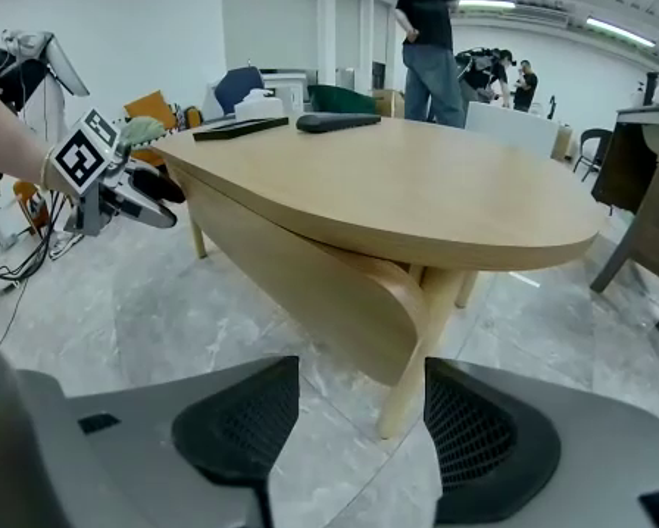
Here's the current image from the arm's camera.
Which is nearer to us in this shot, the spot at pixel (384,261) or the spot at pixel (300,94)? the spot at pixel (384,261)
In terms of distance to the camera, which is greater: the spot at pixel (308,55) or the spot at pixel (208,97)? the spot at pixel (308,55)
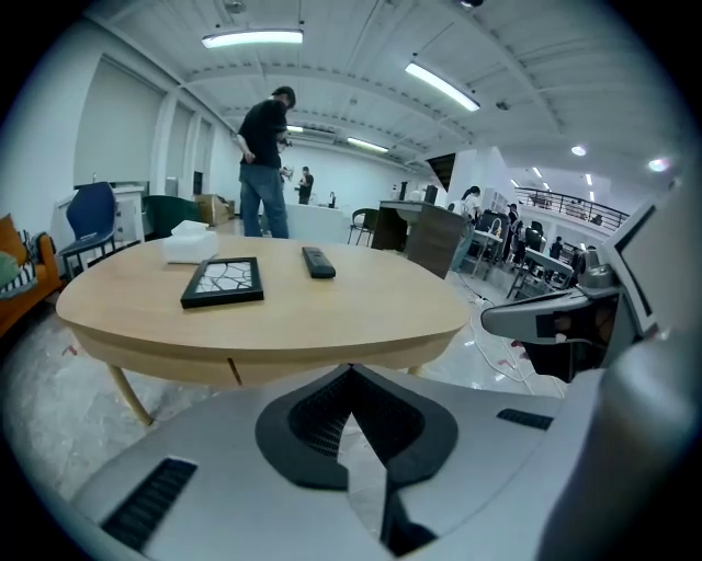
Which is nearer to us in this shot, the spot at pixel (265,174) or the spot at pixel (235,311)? the spot at pixel (235,311)
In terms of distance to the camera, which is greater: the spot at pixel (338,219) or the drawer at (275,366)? the spot at pixel (338,219)
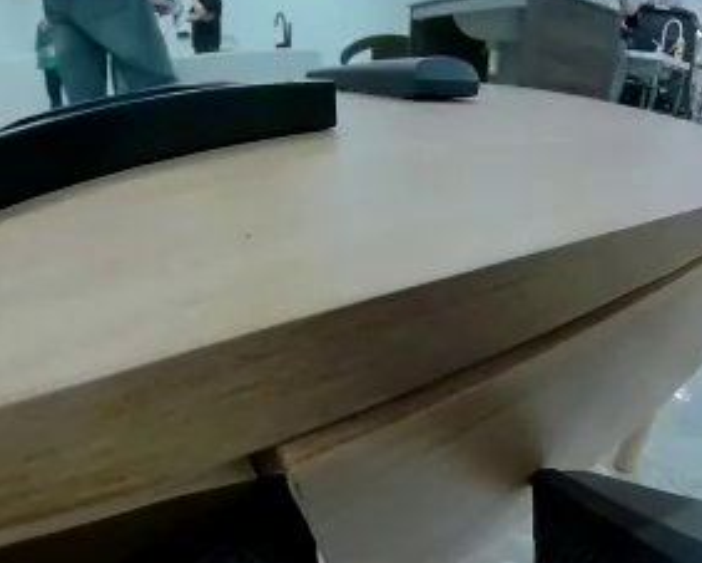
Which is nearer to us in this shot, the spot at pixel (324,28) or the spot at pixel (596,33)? the spot at pixel (596,33)
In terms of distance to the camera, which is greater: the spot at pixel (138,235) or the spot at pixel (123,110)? the spot at pixel (123,110)
